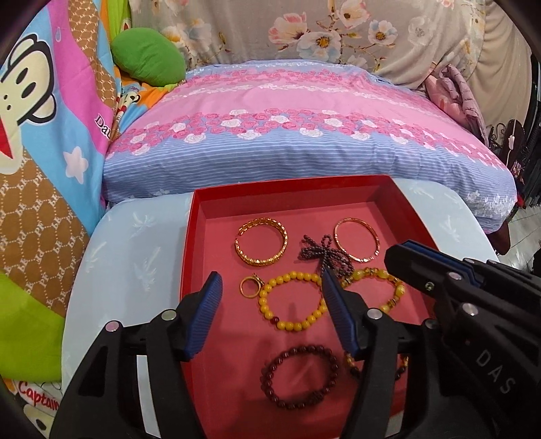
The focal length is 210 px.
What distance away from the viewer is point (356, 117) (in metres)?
0.390

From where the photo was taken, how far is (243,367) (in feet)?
0.470

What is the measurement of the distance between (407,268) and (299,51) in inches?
42.12

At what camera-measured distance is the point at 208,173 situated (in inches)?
12.39

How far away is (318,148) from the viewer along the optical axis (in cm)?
30.6

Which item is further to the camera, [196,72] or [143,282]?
[196,72]

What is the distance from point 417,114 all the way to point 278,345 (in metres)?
0.740

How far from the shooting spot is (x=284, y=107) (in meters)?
0.408

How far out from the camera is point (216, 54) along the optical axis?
2.403ft

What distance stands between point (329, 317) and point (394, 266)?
0.099 m

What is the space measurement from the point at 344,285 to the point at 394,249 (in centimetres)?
9.9

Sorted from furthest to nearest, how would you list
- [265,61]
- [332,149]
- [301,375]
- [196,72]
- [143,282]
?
1. [265,61]
2. [196,72]
3. [332,149]
4. [143,282]
5. [301,375]

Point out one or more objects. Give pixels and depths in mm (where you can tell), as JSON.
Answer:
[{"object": "dark red bead bracelet", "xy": [266, 371]}, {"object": "dark bead string", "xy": [321, 252]}, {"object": "green cushion", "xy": [145, 57]}, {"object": "wide gold cuff", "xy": [260, 261], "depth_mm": 205}, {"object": "gold ring", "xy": [242, 287]}, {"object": "thin gold bangle", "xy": [360, 260]}]

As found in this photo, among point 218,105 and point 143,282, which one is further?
point 218,105

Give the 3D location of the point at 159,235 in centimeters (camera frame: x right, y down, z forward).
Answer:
(-14.0, 2.0, 23.6)

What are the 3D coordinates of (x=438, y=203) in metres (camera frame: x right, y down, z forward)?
(0.288, -0.028, 0.270)

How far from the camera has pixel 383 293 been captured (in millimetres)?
184

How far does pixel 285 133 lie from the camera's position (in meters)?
0.323
